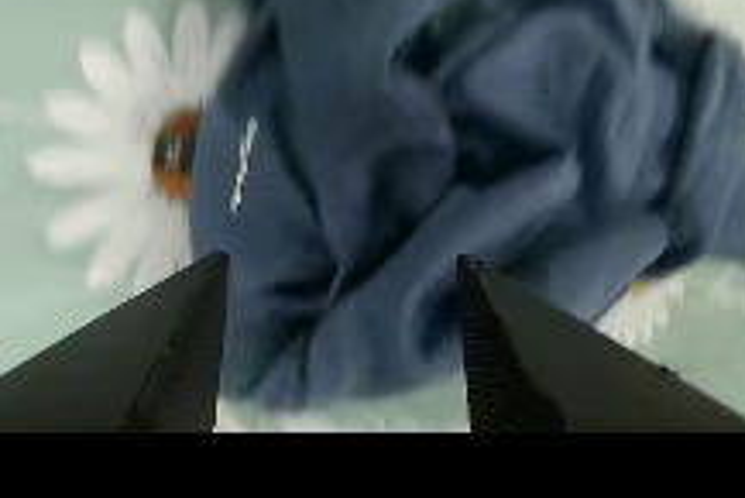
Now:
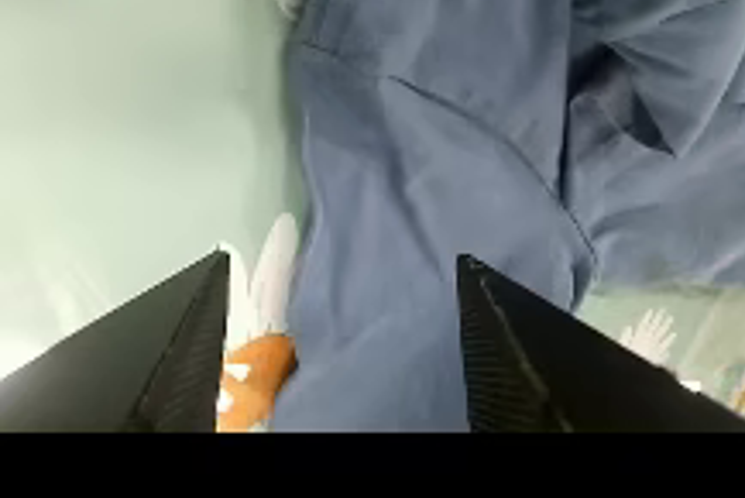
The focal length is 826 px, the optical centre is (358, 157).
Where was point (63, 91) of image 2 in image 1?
out of view
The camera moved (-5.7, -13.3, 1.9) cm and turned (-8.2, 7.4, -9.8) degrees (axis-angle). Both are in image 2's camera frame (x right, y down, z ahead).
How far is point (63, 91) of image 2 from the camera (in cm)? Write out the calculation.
Same point in image 1: out of view, so can't triangulate
Depth ≈ 18.3 cm
